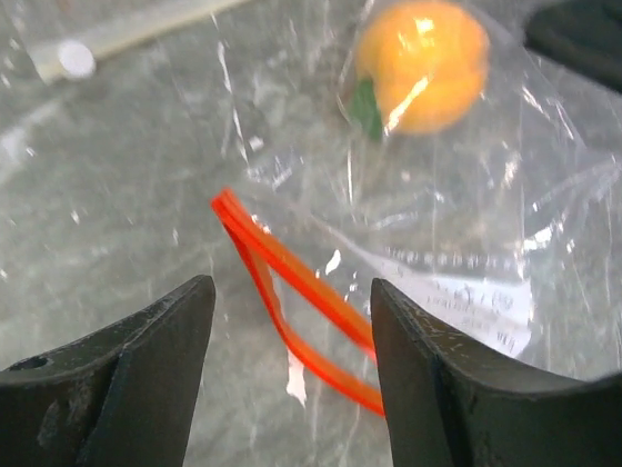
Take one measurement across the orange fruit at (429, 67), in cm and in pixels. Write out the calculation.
Physical size ≈ 7.8 cm
Edges: (355, 67), (487, 67)
Apparent size = 487 - 355 = 132 px
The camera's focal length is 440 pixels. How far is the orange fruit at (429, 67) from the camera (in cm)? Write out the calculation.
Distance = focal length · physical size / apparent size = 440 · 7.8 / 132 = 26.0 cm
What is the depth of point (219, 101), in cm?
24.9
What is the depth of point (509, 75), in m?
0.389
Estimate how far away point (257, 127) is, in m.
0.258
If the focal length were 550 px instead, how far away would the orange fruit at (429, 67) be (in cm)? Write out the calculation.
Distance = focal length · physical size / apparent size = 550 · 7.8 / 132 = 32.5 cm
